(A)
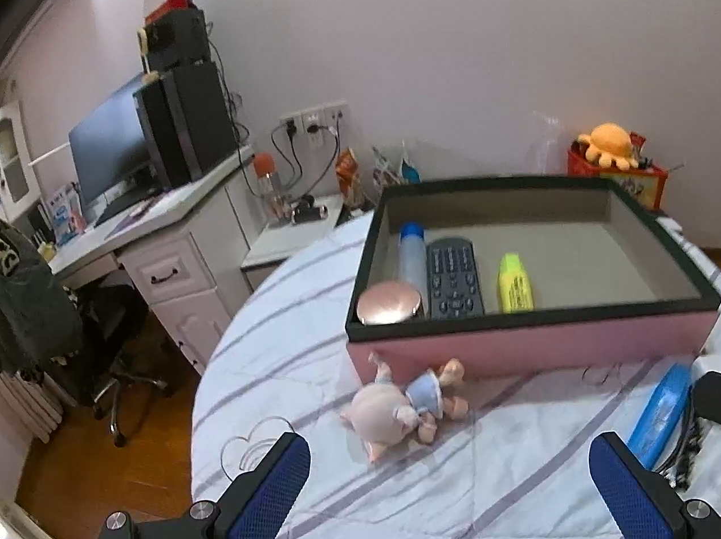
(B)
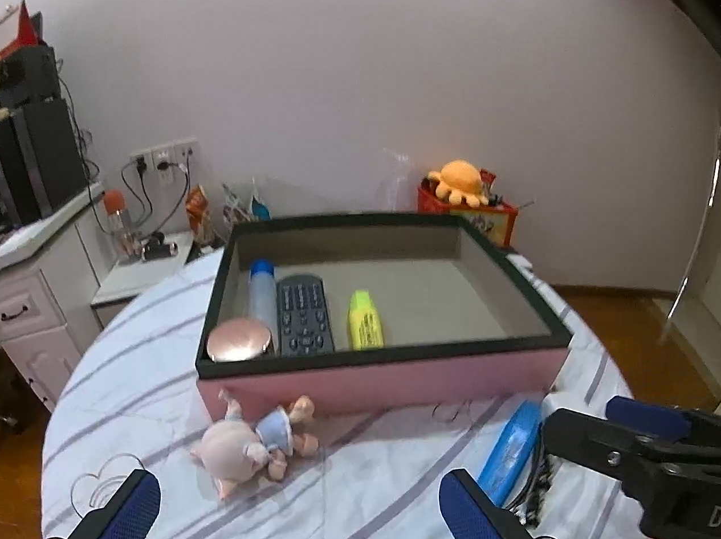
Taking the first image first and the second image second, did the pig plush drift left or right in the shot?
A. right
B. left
B
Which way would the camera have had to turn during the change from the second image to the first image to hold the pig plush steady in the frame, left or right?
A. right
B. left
A
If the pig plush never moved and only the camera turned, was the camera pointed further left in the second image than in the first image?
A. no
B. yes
A
